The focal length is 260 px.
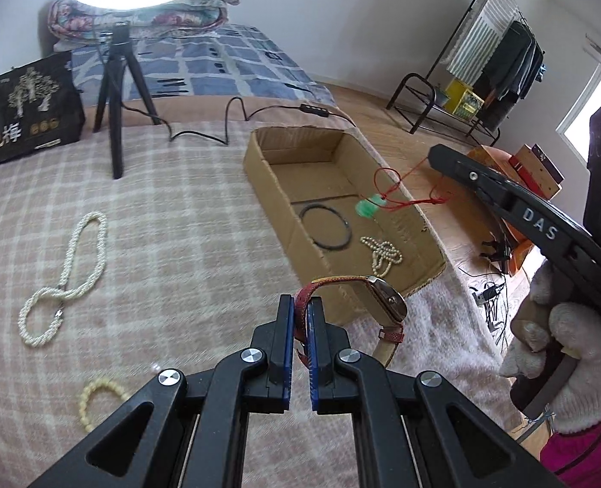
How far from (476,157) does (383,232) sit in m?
1.417

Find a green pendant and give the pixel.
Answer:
(368, 206)

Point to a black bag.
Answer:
[23, 112]

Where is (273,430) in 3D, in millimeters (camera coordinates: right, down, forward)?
(-23, 162, 187)

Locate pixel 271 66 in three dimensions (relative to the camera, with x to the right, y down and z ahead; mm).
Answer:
(-93, -567, 706)

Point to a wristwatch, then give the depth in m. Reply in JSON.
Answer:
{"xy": [388, 300], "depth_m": 0.129}

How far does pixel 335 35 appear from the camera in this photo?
1308 mm

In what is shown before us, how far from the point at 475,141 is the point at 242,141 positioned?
3114 mm

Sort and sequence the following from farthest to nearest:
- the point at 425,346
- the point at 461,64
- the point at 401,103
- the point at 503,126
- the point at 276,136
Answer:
the point at 503,126, the point at 401,103, the point at 461,64, the point at 276,136, the point at 425,346

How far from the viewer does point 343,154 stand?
404mm

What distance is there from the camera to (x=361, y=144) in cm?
37.7

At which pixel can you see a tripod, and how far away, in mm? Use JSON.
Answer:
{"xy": [115, 95], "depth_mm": 226}

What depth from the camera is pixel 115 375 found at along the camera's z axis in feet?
0.537

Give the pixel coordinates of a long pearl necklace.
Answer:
[66,275]

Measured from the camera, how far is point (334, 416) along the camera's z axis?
0.688 ft

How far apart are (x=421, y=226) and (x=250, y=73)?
604mm

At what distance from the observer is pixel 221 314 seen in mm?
232

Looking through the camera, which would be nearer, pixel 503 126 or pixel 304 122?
pixel 304 122

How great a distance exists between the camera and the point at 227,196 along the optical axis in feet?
1.040

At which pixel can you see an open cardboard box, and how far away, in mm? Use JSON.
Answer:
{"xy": [274, 200], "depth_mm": 281}

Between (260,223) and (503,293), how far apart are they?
1263mm

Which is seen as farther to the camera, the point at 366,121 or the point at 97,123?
the point at 366,121

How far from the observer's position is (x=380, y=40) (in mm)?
1403
